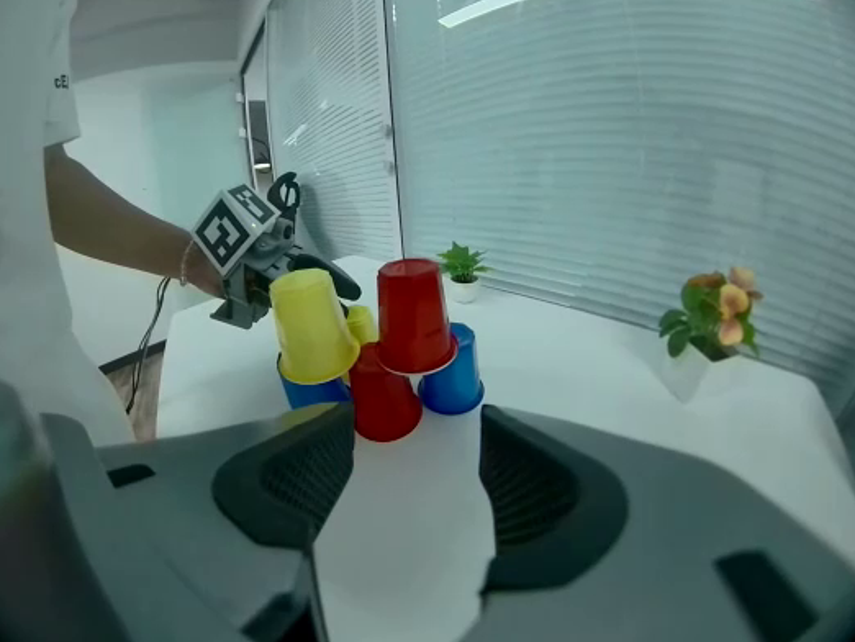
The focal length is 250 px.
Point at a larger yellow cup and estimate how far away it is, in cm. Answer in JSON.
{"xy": [315, 325], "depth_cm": 17.1}
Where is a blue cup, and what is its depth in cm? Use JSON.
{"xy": [312, 393], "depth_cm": 20.1}
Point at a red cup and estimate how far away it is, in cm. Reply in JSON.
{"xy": [415, 313], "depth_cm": 17.4}
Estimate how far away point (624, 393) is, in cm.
21.9
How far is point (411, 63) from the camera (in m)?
0.47
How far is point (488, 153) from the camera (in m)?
0.44
